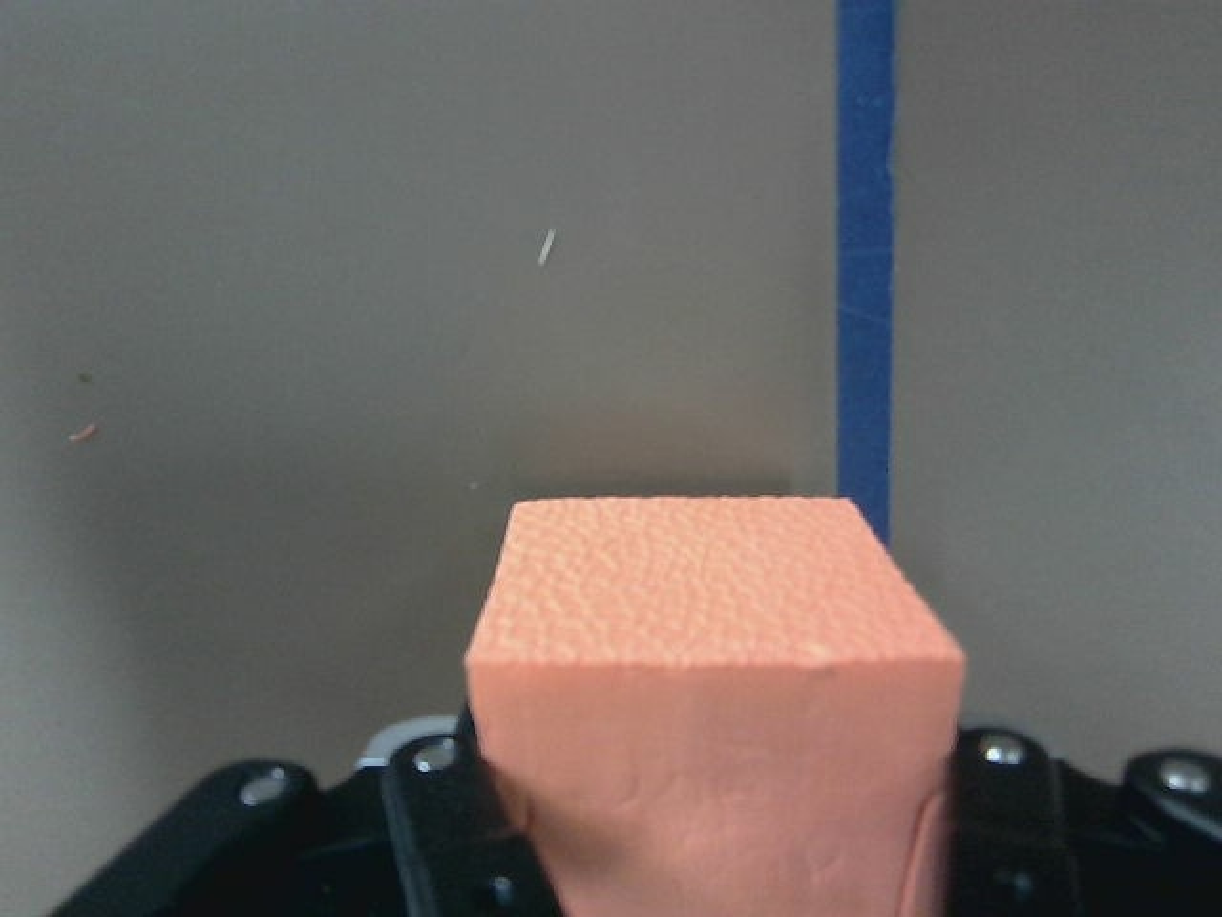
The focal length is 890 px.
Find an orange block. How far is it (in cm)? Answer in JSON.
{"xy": [715, 686], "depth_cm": 9.9}
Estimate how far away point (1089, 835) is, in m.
0.093
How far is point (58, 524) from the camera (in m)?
0.153
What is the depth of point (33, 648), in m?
0.159
